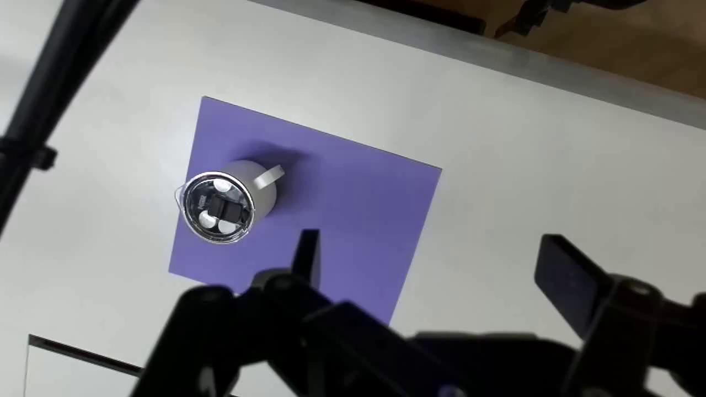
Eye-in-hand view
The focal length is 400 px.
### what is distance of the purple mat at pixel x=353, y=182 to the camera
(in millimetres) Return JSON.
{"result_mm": 542}

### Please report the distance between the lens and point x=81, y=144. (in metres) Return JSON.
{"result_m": 0.553}

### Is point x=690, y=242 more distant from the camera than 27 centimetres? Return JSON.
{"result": true}

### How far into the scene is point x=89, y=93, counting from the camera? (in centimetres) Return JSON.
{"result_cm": 53.6}

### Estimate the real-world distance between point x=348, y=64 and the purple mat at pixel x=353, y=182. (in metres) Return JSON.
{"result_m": 0.150}

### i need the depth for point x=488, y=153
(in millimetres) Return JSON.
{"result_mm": 522}

